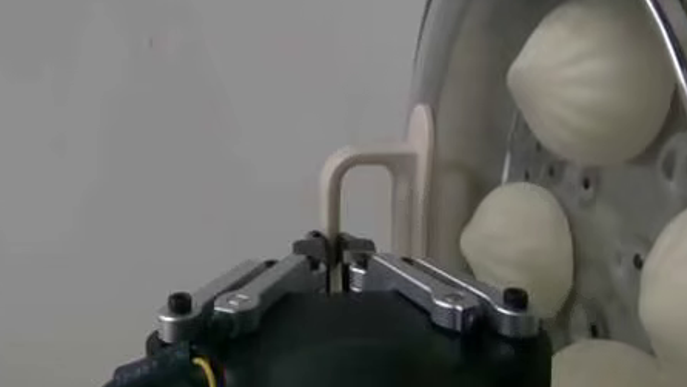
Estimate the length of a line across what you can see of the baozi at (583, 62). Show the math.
Physical size ~ 7.8 cm
Opposite edges: (556, 7), (631, 158)
Apparent size = sqrt((631 - 556)**2 + (158 - 7)**2) = 169 px
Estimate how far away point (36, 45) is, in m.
0.506
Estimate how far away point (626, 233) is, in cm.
23.6
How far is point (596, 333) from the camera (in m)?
0.251
